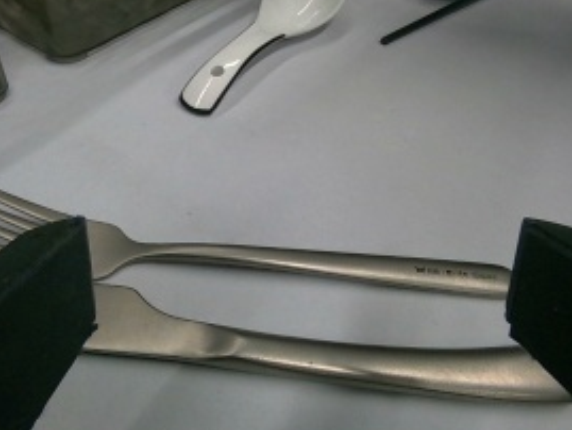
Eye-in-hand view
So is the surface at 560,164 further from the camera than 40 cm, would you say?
no

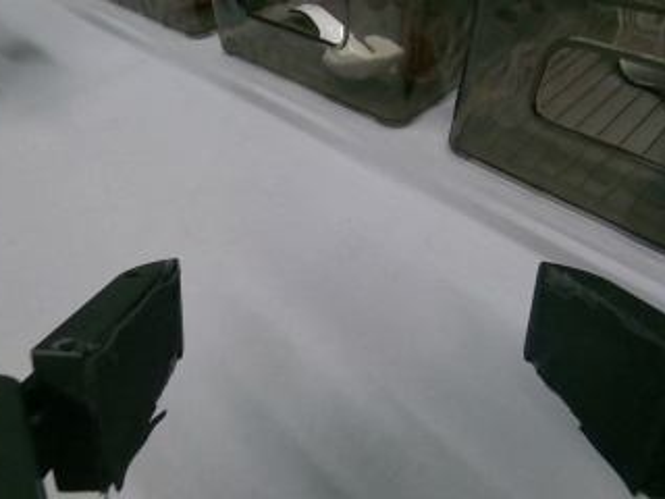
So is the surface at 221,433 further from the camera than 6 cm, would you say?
yes

